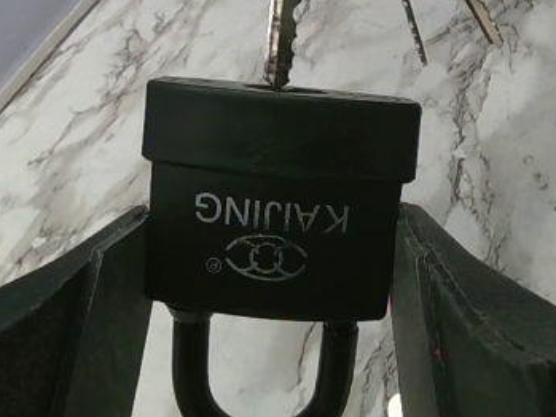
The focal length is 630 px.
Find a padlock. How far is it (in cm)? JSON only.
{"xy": [276, 183], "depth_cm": 12.4}
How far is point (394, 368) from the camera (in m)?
0.289
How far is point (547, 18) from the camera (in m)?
0.394
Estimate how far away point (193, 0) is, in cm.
54.6
